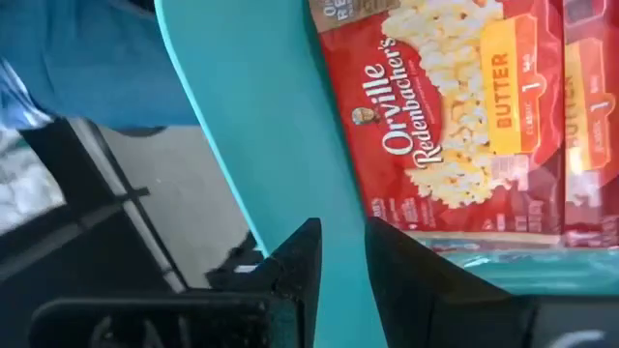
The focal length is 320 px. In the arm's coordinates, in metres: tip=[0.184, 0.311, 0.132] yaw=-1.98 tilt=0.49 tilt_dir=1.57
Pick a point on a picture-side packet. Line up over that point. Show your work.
Picture-side packet: pixel (455, 115)
Going straight down, the gripper lands at: (388, 153)
Error right in the picture ≈ 0.026 m
Error up in the picture ≈ 0.023 m
Picture right, in the arm's axes = (cos(yaw), sin(yaw)) = (cos(-1.98), sin(-1.98)) = (-0.398, -0.917)
Picture up, in the arm's axes = (-sin(yaw), cos(yaw)) = (0.917, -0.398)
Move = error right · picture right + error up · picture up = 0.026 · (-0.398, -0.917) + 0.023 · (0.917, -0.398) = (0.011, -0.033) m
Goal = tip + move = (0.184, 0.311) + (0.011, -0.033) = (0.195, 0.278) m
Length of the move = √(0.011² + (-0.033)²) = 0.035 m
Already lined up (within 0.02 m)? 0.035 ≥ 0.02, so no
